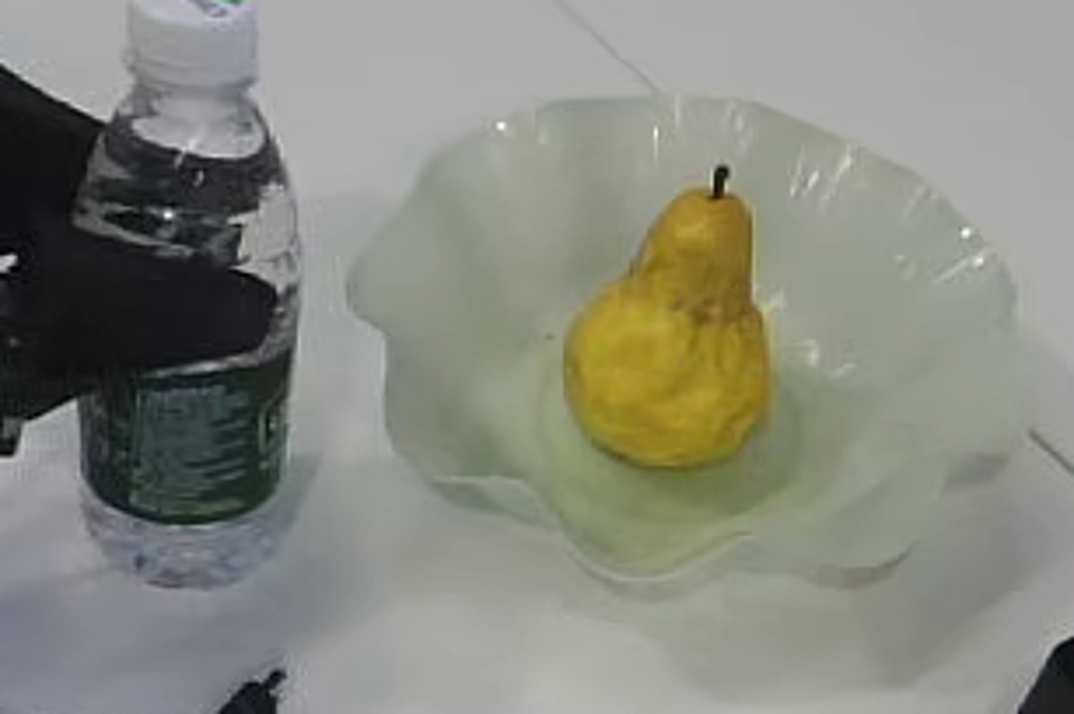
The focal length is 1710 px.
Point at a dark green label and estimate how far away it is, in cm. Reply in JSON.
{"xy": [176, 446], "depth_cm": 49.0}
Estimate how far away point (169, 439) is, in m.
0.49
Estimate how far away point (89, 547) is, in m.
0.54
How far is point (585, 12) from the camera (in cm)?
74.5
